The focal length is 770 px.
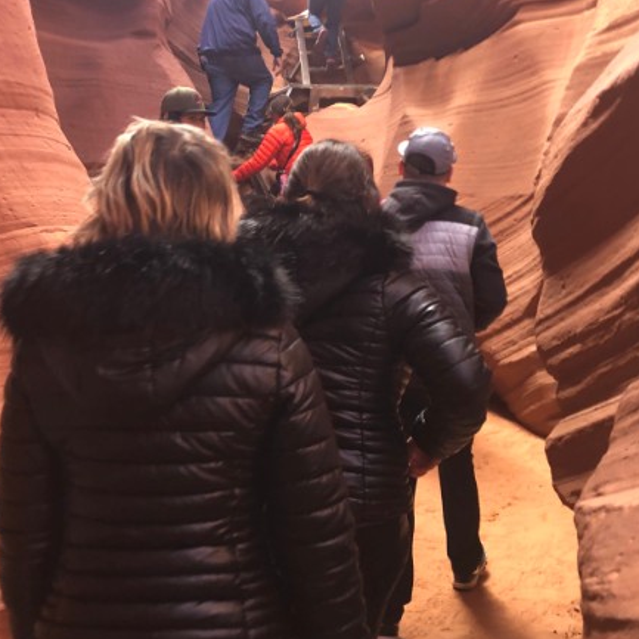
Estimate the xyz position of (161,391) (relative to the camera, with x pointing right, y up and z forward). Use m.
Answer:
(-0.27, -0.12, 1.30)

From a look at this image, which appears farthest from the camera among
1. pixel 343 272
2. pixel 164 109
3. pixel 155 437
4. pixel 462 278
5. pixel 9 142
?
pixel 164 109

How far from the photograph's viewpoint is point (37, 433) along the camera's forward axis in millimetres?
1386

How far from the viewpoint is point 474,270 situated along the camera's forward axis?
2843 mm

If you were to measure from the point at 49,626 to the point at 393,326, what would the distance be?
3.55 ft

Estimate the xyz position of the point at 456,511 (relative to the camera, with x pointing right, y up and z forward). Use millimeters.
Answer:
(586, -819, 3299)

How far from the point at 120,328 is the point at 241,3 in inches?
267

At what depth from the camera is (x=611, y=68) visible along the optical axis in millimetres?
2866

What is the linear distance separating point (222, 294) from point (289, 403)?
23cm

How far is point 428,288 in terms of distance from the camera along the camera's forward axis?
2.08 m

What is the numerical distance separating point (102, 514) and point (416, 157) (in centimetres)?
188

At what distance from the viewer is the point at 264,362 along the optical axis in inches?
54.2

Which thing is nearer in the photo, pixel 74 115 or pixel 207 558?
pixel 207 558

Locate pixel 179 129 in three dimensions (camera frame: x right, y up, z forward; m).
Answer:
(-0.26, 0.36, 1.43)

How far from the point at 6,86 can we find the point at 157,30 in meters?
4.81

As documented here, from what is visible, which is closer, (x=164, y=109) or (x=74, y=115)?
(x=164, y=109)

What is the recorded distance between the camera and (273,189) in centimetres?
582

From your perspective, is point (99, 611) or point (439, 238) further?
point (439, 238)

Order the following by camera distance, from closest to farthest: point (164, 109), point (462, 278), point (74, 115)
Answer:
point (462, 278) < point (164, 109) < point (74, 115)

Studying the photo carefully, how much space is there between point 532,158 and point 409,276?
350cm

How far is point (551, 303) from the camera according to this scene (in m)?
3.23

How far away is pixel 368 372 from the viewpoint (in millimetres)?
2052

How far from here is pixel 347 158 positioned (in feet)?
6.84
